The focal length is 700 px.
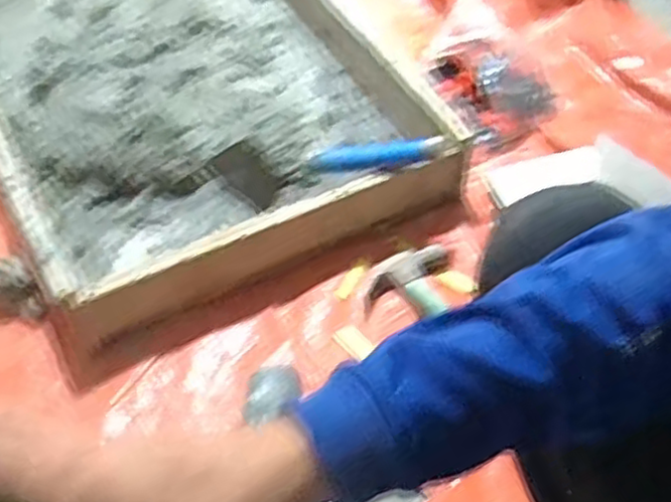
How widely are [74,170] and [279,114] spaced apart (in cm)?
28.3

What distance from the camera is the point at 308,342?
832 millimetres

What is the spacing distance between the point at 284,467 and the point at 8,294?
0.680 m

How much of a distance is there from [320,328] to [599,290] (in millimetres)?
576

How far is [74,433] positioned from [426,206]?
49.8 cm

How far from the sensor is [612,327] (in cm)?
27.7

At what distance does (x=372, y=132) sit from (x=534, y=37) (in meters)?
0.372

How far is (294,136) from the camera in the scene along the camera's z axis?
3.350 ft

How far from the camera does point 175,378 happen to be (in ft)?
2.575

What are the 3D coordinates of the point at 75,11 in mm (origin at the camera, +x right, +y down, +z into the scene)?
(-391, -350, 1205)

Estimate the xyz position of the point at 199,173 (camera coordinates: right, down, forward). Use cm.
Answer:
(-17.0, -9.1, 96.0)

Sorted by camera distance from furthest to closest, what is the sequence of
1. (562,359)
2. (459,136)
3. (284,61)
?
1. (284,61)
2. (459,136)
3. (562,359)

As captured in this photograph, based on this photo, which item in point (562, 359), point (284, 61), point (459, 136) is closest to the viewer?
point (562, 359)

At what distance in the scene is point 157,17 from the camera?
46.77 inches

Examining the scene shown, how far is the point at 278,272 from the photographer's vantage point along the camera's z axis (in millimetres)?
910

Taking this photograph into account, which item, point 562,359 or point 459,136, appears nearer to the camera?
point 562,359

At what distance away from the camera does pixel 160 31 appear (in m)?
1.163

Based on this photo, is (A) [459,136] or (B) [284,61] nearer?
(A) [459,136]

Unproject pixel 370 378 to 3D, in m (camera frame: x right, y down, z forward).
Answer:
(0.014, 0.051, 0.269)

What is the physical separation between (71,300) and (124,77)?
391mm

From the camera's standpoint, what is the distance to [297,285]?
0.917 meters

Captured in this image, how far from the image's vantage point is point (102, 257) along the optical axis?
88.6 centimetres
